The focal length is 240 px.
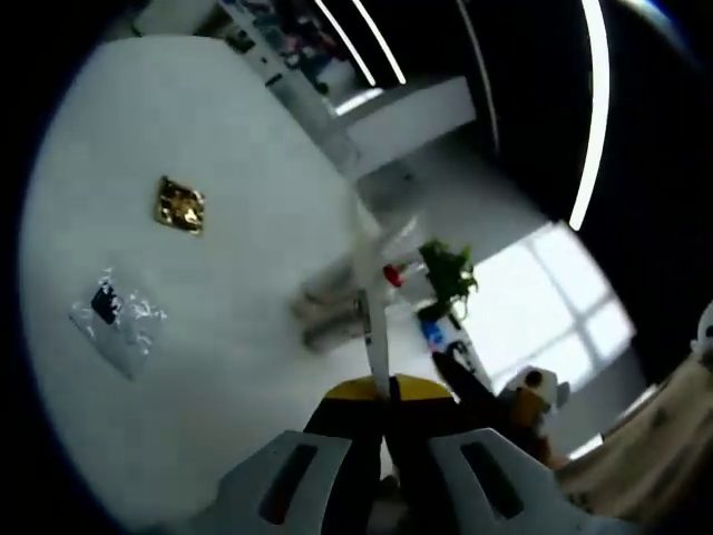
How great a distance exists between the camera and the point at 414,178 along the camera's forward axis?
3085 millimetres

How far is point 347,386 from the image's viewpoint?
99 mm

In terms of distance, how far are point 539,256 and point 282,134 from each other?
8.421 ft

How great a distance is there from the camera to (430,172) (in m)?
3.039

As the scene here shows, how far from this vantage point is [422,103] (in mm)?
2162

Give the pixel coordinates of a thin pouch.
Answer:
(369, 301)

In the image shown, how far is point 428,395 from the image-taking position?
0.086 m

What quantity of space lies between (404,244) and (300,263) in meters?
0.181

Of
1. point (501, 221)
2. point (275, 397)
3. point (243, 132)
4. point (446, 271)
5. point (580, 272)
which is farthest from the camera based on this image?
point (501, 221)

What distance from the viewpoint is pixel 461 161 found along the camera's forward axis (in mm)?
2937

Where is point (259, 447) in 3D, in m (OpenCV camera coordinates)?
(-0.095, 0.136, 0.131)

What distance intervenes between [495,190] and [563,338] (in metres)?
1.927

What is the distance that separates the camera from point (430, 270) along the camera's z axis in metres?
1.034

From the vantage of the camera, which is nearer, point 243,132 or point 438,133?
point 243,132

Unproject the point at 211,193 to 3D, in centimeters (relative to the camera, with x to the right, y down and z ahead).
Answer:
(-20.3, -9.8, 21.9)

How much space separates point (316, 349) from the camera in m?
0.279

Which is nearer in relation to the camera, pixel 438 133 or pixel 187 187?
pixel 187 187

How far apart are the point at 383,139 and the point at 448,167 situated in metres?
1.027
